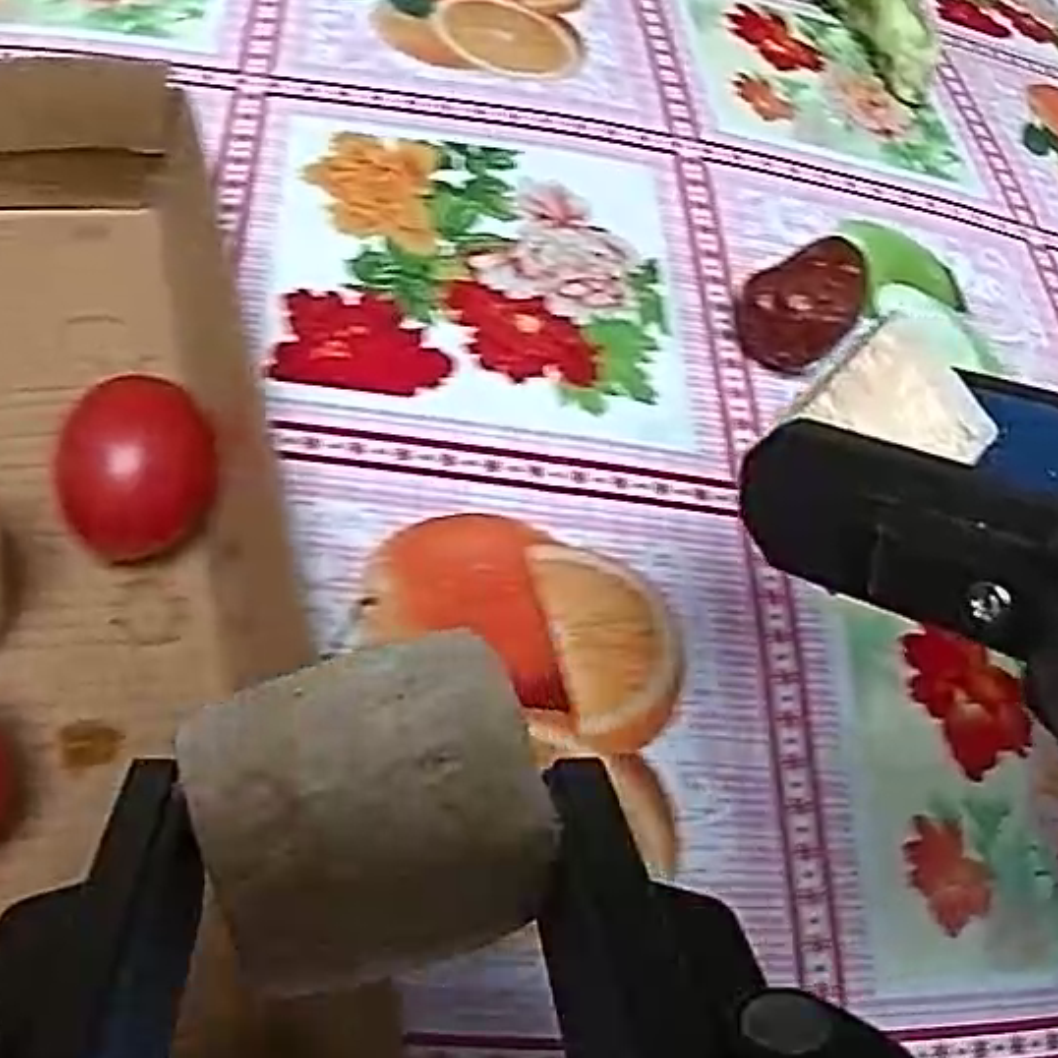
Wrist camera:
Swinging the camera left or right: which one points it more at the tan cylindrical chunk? left
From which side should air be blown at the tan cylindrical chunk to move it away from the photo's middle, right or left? right
